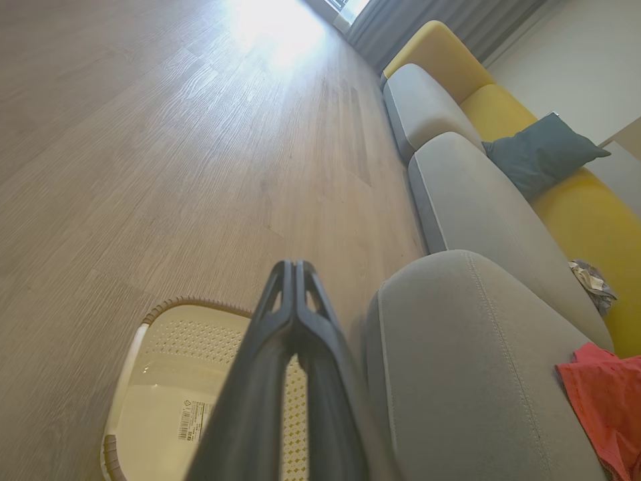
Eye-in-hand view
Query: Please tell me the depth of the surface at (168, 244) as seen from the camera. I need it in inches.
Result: 24.3 inches.
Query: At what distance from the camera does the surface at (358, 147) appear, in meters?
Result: 1.590 meters.
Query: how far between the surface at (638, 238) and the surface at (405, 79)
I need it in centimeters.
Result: 169.2 centimeters.
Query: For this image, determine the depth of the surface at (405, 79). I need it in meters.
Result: 2.363 meters.
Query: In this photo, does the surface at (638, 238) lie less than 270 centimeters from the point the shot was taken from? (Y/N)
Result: Y.
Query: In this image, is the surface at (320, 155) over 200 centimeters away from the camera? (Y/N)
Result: N.
